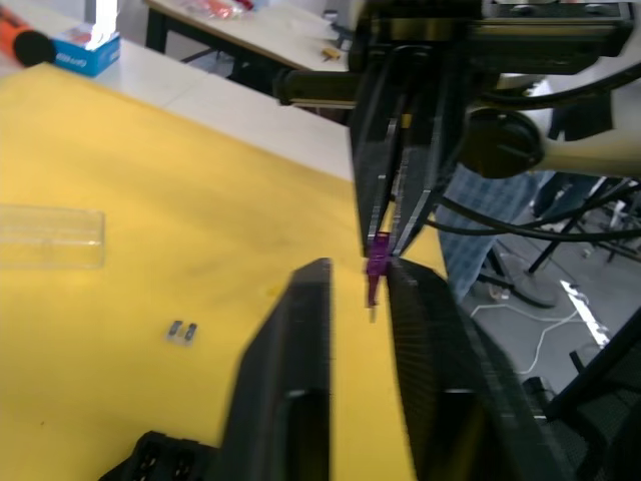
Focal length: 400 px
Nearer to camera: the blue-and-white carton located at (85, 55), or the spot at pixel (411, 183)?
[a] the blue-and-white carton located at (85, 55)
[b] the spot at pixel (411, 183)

[b] the spot at pixel (411, 183)

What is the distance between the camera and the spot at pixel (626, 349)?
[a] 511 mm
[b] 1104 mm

[a] 511 mm

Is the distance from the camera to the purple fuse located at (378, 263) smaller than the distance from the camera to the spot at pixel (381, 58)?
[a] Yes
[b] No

[a] Yes

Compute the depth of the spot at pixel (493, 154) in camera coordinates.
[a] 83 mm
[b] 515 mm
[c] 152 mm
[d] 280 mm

[d] 280 mm

